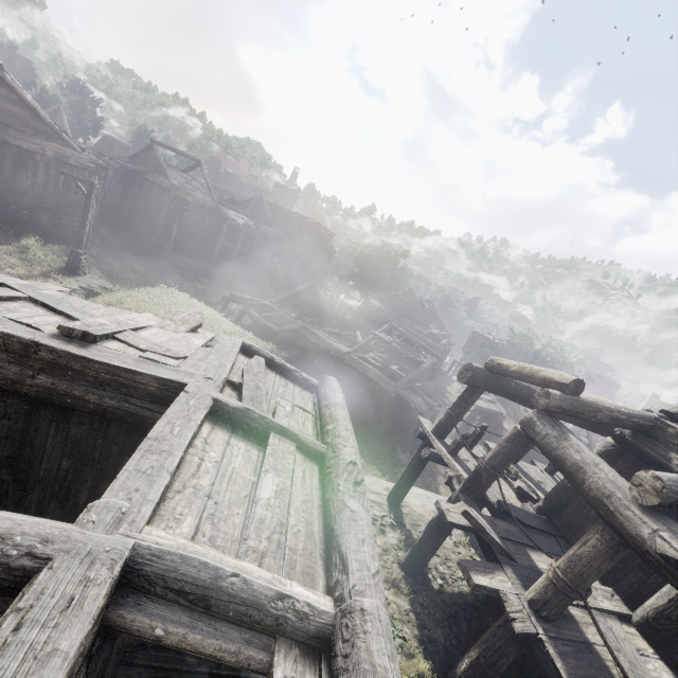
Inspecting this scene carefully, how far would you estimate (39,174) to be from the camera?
65.0 feet

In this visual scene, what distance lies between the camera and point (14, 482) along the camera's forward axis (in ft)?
15.4

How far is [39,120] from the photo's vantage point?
18.8 m

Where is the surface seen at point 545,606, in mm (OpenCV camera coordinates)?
(2901, 3767, 4773)

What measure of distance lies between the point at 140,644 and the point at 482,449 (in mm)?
9231

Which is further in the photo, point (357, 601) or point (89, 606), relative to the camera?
point (357, 601)

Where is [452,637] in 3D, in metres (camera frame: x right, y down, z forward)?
(2.28, 5.98, 6.80)

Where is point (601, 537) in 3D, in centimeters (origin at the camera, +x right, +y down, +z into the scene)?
(345, 261, 446)

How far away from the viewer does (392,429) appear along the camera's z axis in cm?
2530

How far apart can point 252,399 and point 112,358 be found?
1879 millimetres

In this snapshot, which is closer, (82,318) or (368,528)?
(368,528)

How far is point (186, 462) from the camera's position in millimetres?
3463

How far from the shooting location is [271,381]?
617cm

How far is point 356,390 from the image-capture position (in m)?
24.4

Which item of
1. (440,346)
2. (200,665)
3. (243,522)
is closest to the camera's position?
(243,522)

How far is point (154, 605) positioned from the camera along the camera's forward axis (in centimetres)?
233

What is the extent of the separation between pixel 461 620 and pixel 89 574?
8.01m

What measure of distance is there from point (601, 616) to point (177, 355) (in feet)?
25.3

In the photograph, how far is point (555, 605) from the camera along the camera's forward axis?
470 centimetres

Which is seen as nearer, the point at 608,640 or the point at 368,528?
the point at 368,528

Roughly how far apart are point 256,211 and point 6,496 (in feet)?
145

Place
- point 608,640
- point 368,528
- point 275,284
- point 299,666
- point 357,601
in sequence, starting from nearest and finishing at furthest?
point 299,666 < point 357,601 < point 368,528 < point 608,640 < point 275,284

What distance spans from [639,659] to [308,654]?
5315 millimetres
